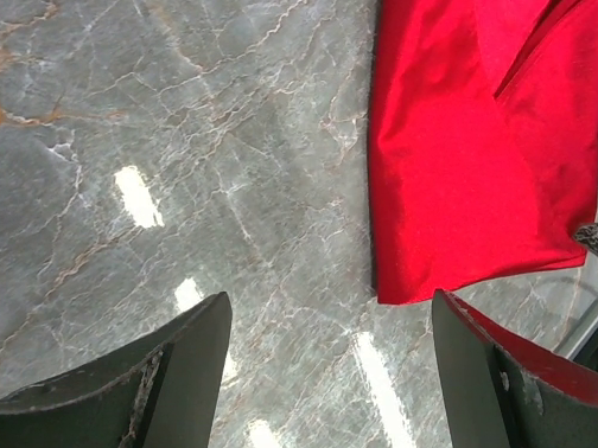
Query: What is the distance between the camera and the surface at [431, 375] in cm? Round it.
Result: 28
Query: How much distance separates the camera from the surface at [12, 108] in cm? Round it.
Result: 15
Query: How far from the camera would you say the surface at [285, 46] is in cm? Round it.
Result: 20
Query: what's the real distance the surface at [113, 244] to the surface at [86, 171]
Measure in cm. Round it.
Result: 3
Query: distance camera the surface at [576, 16]
Measure in cm. Round it.
Result: 32
